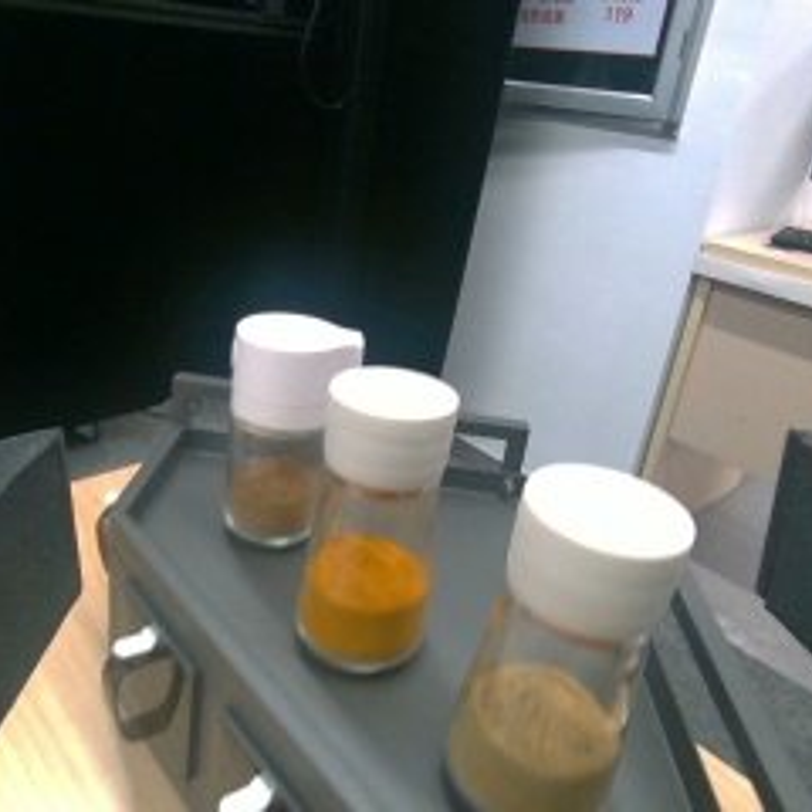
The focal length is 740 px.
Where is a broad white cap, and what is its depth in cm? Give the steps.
Position in the image: (394, 404)
Endpoints: (329, 420), (450, 435)
Size in the image = √((450 - 329)² + (435 - 420)²) = 122 px
Physical size ≈ 5.1 cm
Distance from the camera = focal length × physical size / size in the image = 740 × 5.1 / 122 = 30.9 cm
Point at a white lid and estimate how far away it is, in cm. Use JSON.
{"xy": [607, 576], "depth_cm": 23.1}
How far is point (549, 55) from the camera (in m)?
1.806
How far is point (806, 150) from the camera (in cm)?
172.0
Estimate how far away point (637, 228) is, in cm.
172.2
